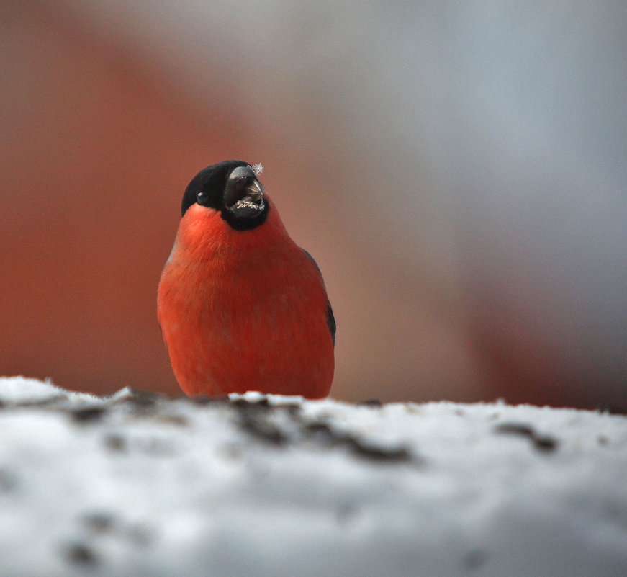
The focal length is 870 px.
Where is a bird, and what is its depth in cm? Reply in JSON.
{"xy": [243, 294], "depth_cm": 32.5}
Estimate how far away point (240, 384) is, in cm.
33.2
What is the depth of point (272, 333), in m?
0.328
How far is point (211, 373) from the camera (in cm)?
33.2
